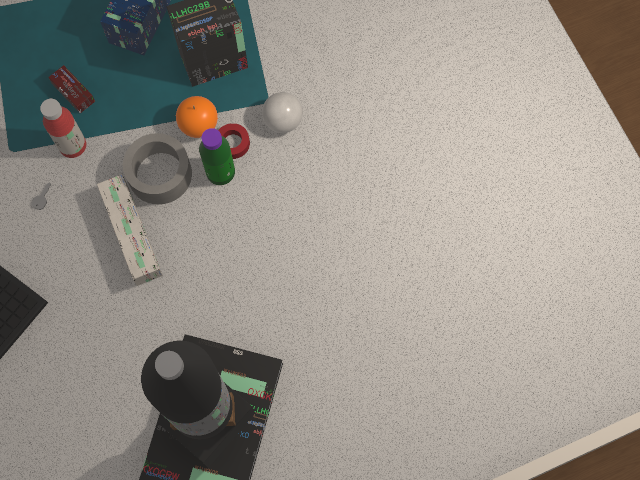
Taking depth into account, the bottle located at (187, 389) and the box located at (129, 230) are 1.6 ft apart.
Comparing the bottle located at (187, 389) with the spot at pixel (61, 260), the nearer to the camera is the bottle located at (187, 389).
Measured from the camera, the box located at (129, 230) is 5.3 ft away.
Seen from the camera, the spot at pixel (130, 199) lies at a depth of 5.4 ft.
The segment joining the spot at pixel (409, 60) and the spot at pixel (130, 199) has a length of 1.7 ft.
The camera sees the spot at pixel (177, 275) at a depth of 5.4 ft.
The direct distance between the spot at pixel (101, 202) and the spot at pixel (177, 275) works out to 0.6 ft.
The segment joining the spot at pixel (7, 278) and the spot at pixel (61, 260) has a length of 0.3 ft.
